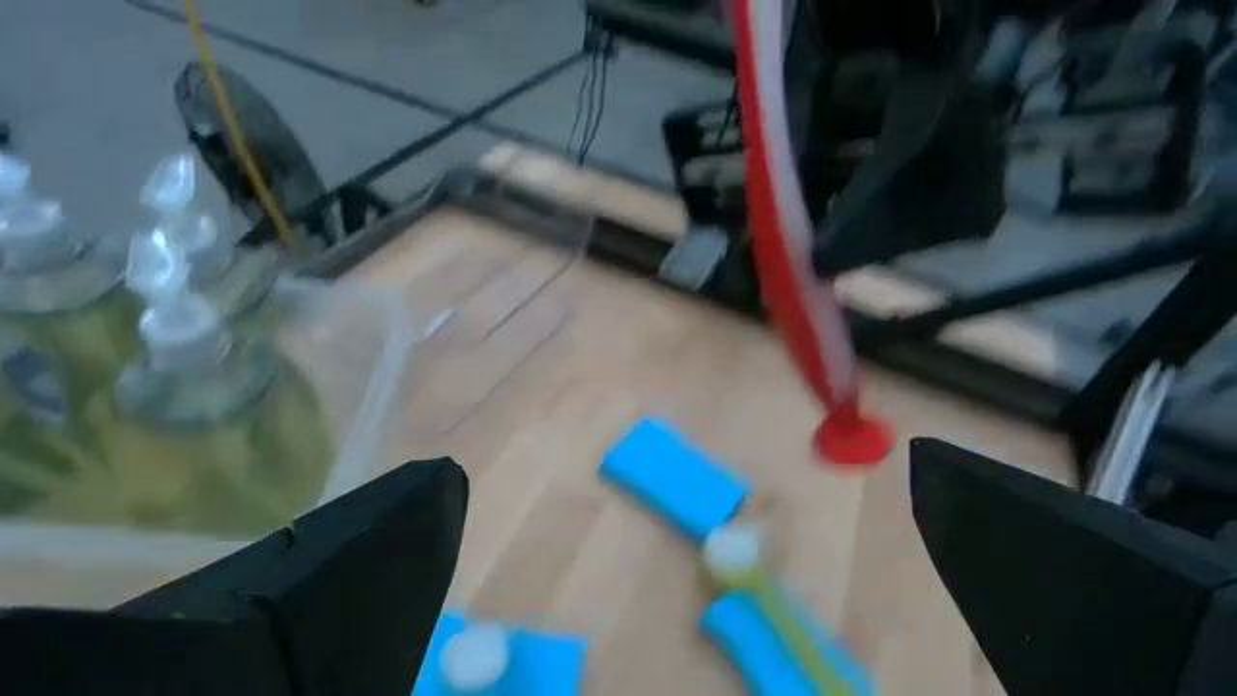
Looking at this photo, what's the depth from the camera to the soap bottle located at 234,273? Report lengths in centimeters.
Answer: Around 31.4 cm.
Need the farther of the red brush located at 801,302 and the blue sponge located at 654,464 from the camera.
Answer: Looks like the blue sponge.
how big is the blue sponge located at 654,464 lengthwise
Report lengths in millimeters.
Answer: 103 mm.
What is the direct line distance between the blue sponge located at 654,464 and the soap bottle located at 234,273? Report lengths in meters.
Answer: Around 0.314 m, point to point.
